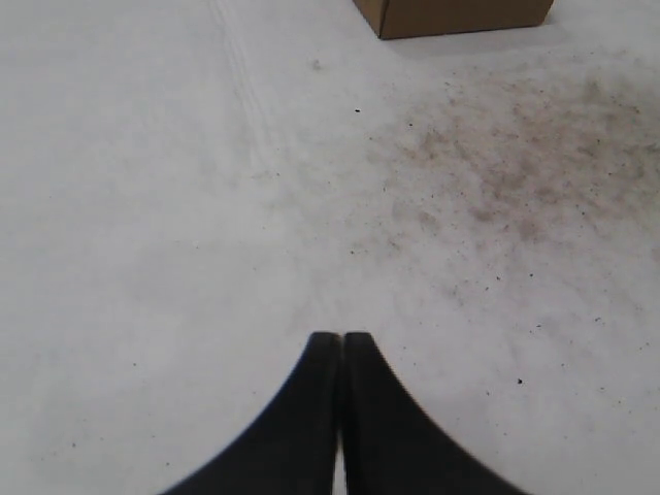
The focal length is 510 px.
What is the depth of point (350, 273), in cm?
24.7
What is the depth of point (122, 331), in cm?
21.5
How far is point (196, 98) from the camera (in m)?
0.32
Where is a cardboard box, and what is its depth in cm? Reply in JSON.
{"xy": [393, 18], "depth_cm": 38.2}
